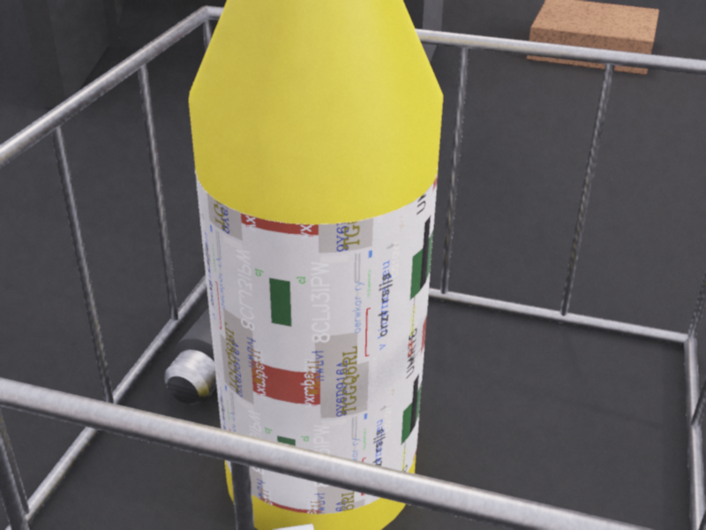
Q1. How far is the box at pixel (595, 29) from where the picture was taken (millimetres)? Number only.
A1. 584

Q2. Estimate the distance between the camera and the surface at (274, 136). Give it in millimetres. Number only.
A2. 185

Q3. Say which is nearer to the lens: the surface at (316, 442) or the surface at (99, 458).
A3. surface at (316, 442)

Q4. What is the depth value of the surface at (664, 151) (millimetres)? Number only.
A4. 484

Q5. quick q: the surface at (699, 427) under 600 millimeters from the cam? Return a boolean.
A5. true

